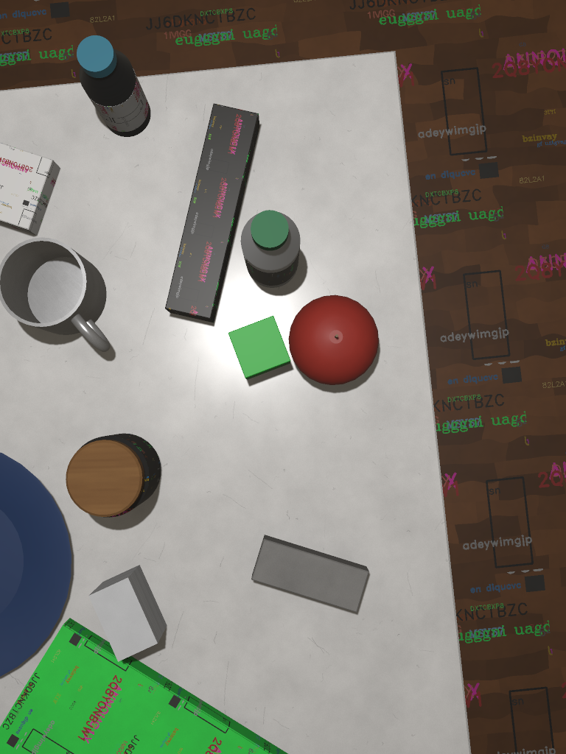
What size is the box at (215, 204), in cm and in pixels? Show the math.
Actual size ≈ 19.9 cm
Endpoints: (189, 317), (237, 109)
Size in the image = √((237 - 189)² + (317 - 109)²) = 213 px
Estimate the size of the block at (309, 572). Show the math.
Actual size ≈ 10.2 cm
Endpoints: (257, 557), (362, 589)
Size in the image = √((362 - 257)² + (589 - 557)²) = 110 px
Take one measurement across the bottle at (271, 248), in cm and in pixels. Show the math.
Actual size ≈ 4.8 cm
Endpoints: (242, 248), (299, 248)
Size in the image = 299 - 242 = 57 px
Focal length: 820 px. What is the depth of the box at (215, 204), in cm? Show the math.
Distance from the camera = focal length × actual size / size in the image = 820 × 19.9 / 213 = 76.6 cm
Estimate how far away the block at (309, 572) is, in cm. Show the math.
Distance from the camera = focal length × actual size / size in the image = 820 × 10.2 / 110 = 76.0 cm
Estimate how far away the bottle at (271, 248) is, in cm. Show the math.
Distance from the camera = focal length × actual size / size in the image = 820 × 4.8 / 57 = 69.1 cm
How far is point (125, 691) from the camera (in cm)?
76.1
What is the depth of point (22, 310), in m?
0.760
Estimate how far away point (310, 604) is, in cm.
78.7
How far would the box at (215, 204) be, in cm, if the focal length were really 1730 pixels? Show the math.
Distance from the camera = focal length × actual size / size in the image = 1730 × 19.9 / 213 = 161.6 cm
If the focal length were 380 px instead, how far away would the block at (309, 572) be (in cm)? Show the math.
Distance from the camera = focal length × actual size / size in the image = 380 × 10.2 / 110 = 35.2 cm
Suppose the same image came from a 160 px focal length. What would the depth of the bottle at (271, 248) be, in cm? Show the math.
Distance from the camera = focal length × actual size / size in the image = 160 × 4.8 / 57 = 13.5 cm
